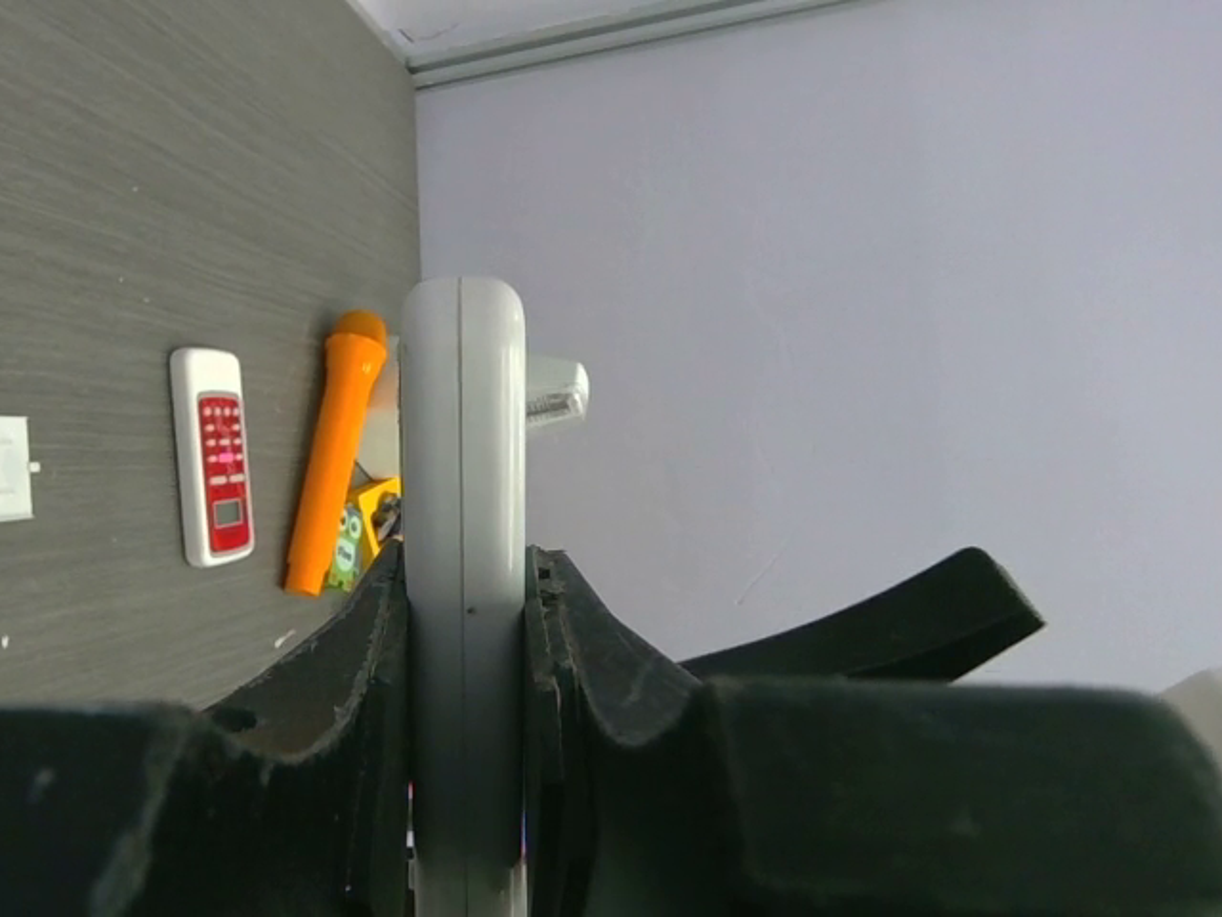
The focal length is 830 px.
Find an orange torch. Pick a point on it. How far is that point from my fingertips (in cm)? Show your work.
Where the fingertips would meet: at (478, 562), depth: about 14.9 cm
Orange torch: at (358, 333), depth: about 66.2 cm
Ahead = object depth - fingertip depth = 66.2 - 14.9 = 51.3 cm
Right of the fingertips: about -10.8 cm
Down from the fingertips: about -12.0 cm
Total distance = sqrt(ahead^2 + right^2 + down^2) = sqrt(51.3^2 + (-10.8)^2 + (-12.0)^2) = 53.8 cm
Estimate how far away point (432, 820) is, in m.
0.11
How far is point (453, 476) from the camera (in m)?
0.11
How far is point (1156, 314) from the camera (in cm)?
71.8
